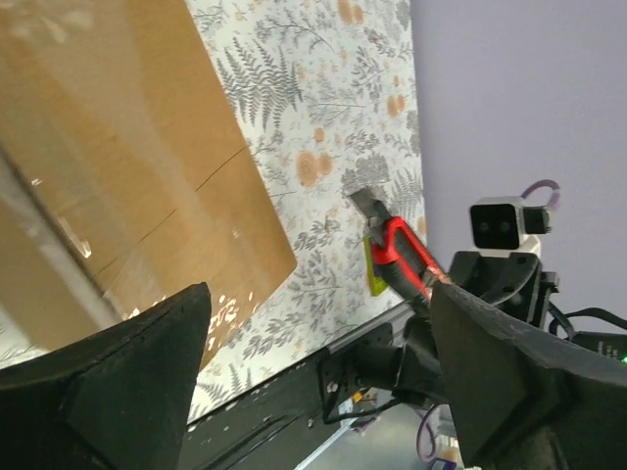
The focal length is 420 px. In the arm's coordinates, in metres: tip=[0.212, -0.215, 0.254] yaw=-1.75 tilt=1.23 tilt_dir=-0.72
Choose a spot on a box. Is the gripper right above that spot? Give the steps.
Box: at (89, 190)
Spot straight below the gripper: (35, 279)
Gap right in the picture ≈ -0.041 m (as if seen from straight overhead; perspective puts the point's pixel right of the landing spot)
Gap up in the picture ≈ 0.039 m
Picture right, in the arm's axes = (cos(yaw), sin(yaw)) = (cos(-1.75), sin(-1.75)) = (-0.178, -0.984)
Picture up, in the arm's axes = (-sin(yaw), cos(yaw)) = (0.984, -0.178)
Move = gap right × picture right + gap up × picture up = -0.041 × (-0.178, -0.984) + 0.039 × (0.984, -0.178) = (0.046, 0.033) m
Goal = tip + move = (0.212, -0.215) + (0.046, 0.033) = (0.258, -0.182) m
Length of the move = √(0.046² + 0.033²) = 0.057 m
Lined up (within 0.02 m)? 0.057 ≥ 0.02, so no
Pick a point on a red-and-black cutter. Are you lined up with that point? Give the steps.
Red-and-black cutter: at (409, 268)
Spot straight below the gripper: (35, 279)
Gap right in the picture ≈ 0.096 m
Gap up in the picture ≈ 0.007 m
Picture right, in the arm's axes = (cos(yaw), sin(yaw)) = (cos(-1.75), sin(-1.75)) = (-0.178, -0.984)
Picture up, in the arm's axes = (-sin(yaw), cos(yaw)) = (0.984, -0.178)
Move = gap right × picture right + gap up × picture up = 0.096 × (-0.178, -0.984) + 0.007 × (0.984, -0.178) = (-0.010, -0.096) m
Goal = tip + move = (0.212, -0.215) + (-0.010, -0.096) = (0.202, -0.311) m
Length of the move = √((-0.010)² + (-0.096)²) = 0.097 m
Lined up (within 0.02 m)? 0.097 ≥ 0.02, so no
